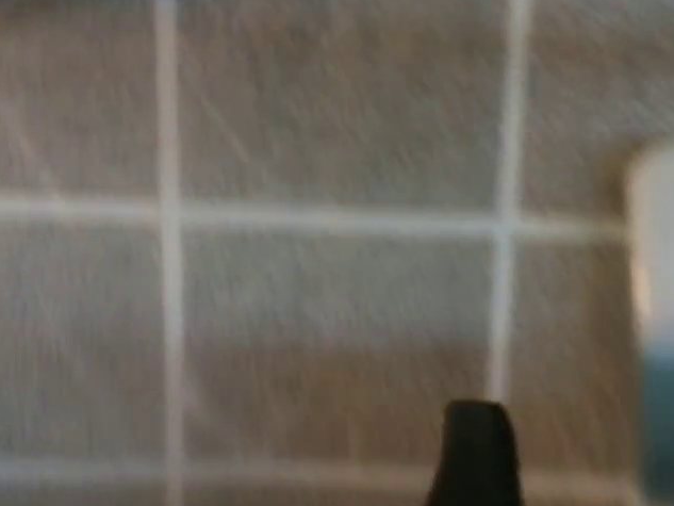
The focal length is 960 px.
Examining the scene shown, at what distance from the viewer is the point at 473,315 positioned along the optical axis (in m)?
0.140

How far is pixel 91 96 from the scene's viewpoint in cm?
13.3

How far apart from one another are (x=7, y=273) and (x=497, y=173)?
2.79 inches

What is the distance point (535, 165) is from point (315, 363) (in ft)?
0.142

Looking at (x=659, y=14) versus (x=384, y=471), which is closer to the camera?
(x=659, y=14)

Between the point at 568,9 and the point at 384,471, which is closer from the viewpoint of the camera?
the point at 568,9

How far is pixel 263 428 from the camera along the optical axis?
0.481ft

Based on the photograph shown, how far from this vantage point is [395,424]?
14.6 cm

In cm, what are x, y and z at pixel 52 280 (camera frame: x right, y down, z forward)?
(-4.0, 0.4, 14.1)

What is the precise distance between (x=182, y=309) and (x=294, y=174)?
1.02 inches

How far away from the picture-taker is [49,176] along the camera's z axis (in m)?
0.136

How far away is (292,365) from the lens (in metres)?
0.144

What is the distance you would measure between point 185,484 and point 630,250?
7.5 cm

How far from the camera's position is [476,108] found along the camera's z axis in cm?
13.1

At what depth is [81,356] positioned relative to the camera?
144 millimetres

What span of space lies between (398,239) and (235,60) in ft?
0.110

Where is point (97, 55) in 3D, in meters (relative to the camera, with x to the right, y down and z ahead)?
(-0.032, -0.026, 0.131)

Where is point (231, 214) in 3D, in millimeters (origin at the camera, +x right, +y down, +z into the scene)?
(-15, -5, 137)

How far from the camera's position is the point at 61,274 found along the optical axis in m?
0.140

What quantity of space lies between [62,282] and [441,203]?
0.181ft
